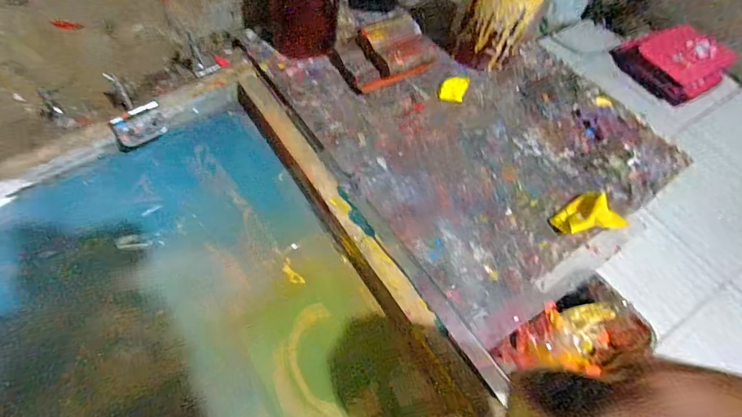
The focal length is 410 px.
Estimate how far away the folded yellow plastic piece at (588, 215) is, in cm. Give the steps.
Endpoints: (549, 224), (622, 216)
Real size: about 9.1 cm
Apparent size = sqrt((622 - 549)^2 + (224 - 216)^2) = 73 px
Distance = focal length * real size / apparent size = 410 * 9.1 / 73 = 51.1 cm
